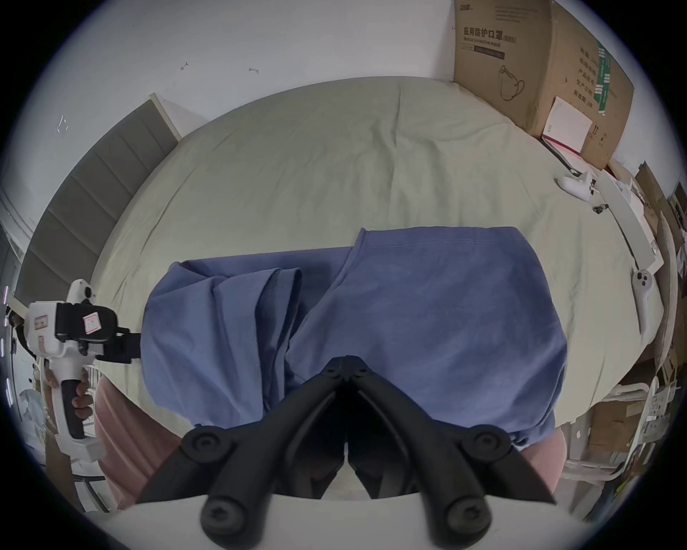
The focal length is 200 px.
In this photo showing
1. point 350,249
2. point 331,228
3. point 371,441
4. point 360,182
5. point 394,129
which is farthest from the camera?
point 394,129

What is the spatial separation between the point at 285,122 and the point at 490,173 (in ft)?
1.53

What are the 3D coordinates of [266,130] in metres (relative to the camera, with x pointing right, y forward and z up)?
(-0.193, 0.405, 0.366)

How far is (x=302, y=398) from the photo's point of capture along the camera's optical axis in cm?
6.7

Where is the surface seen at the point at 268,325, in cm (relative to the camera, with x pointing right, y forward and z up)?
(-6.1, 15.6, -4.1)

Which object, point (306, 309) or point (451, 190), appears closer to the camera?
point (306, 309)

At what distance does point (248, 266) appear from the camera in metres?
0.20

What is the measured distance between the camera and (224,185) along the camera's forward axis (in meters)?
0.31

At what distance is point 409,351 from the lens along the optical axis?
141mm

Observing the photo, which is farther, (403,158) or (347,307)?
(403,158)

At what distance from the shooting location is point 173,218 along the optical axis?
1.002ft

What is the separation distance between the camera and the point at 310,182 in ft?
0.86

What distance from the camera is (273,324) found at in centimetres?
15.7

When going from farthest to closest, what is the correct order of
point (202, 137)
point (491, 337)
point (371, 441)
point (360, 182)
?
point (202, 137), point (360, 182), point (491, 337), point (371, 441)

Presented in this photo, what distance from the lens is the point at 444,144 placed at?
269 mm

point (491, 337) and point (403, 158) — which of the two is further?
point (403, 158)

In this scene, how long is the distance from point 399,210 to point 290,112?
19.75 inches

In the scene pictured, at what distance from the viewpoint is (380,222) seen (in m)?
0.21

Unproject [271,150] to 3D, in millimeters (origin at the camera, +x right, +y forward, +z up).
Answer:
(-143, 338, 247)

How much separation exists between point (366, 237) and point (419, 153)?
18.9cm

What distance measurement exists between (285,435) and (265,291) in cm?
13.1

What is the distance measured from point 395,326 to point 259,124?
0.62 meters

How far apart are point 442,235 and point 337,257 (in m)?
0.10
